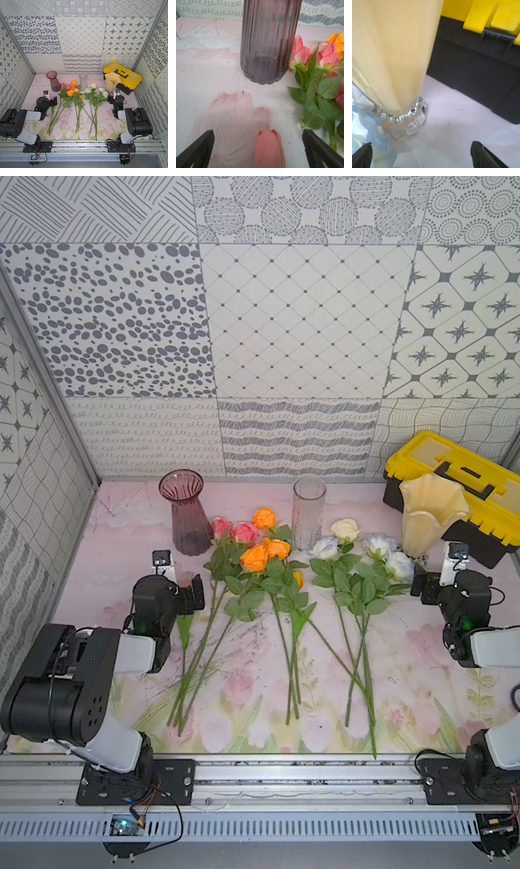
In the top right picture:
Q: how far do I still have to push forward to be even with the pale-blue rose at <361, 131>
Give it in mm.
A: Looks like 23 millimeters.
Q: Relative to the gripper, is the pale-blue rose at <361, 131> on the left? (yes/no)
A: Yes
